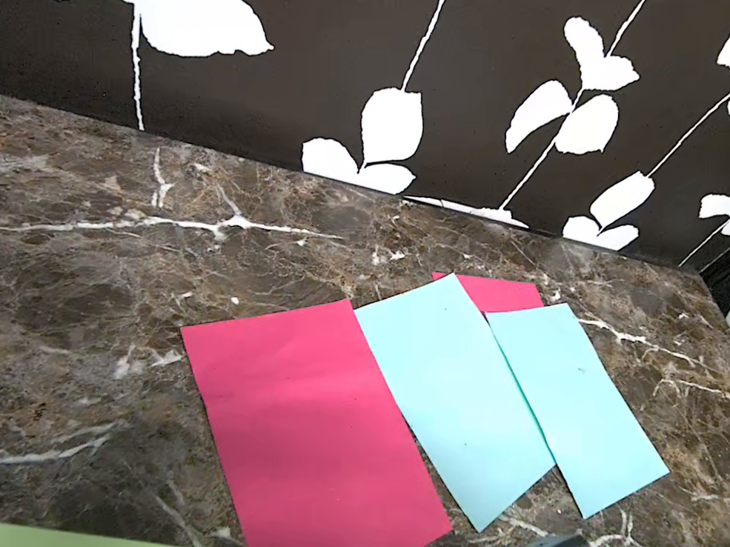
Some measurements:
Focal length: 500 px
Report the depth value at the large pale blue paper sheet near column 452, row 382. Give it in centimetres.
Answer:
About 47.2 cm
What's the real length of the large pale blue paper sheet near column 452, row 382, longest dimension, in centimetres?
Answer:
About 21.3 cm
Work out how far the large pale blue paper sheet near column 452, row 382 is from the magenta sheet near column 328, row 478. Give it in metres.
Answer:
About 0.153 m
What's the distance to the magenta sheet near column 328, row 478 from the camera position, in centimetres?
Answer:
About 36.7 cm
